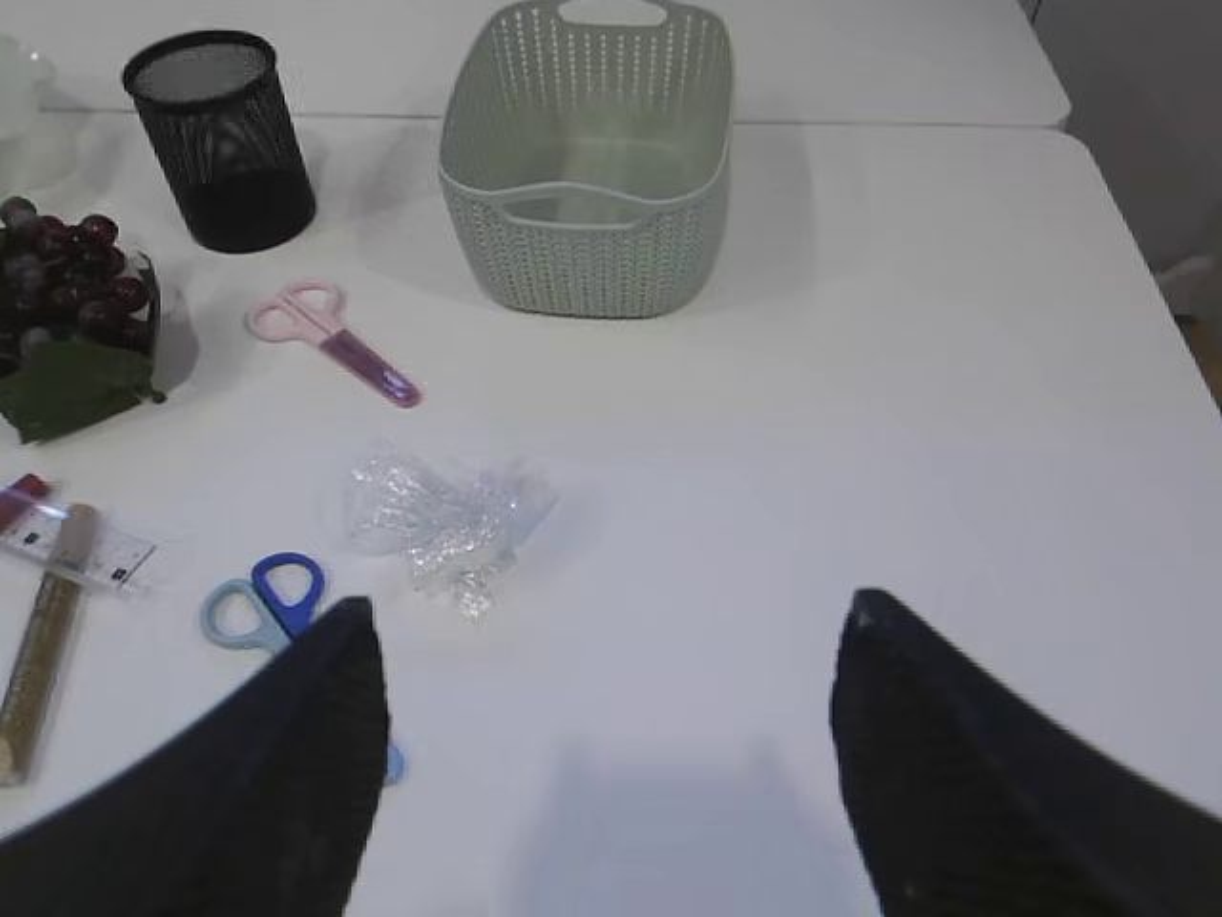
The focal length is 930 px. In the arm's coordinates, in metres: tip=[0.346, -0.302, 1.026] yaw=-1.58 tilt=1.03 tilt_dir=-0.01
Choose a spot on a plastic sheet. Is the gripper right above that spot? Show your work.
Plastic sheet: pixel (443, 518)
Going straight down, the gripper lands at: (592, 913)
Gap right in the picture: about -0.070 m
Gap up in the picture: about 0.169 m
Picture right, in the arm's axes = (cos(yaw), sin(yaw)) = (cos(-1.58), sin(-1.58)) = (-0.009, -1.000)
Picture up, in the arm's axes = (-sin(yaw), cos(yaw)) = (1.000, -0.009)
Move = gap right * picture right + gap up * picture up = -0.070 * (-0.009, -1.000) + 0.169 * (1.000, -0.009) = (0.170, 0.068) m
New position = tip + move = (0.346, -0.302) + (0.170, 0.068) = (0.516, -0.234) m
Length of the move = sqrt(0.170^2 + 0.068^2) = 0.183 m
Lined up (within 0.02 m)? 0.183 >= 0.02, so no
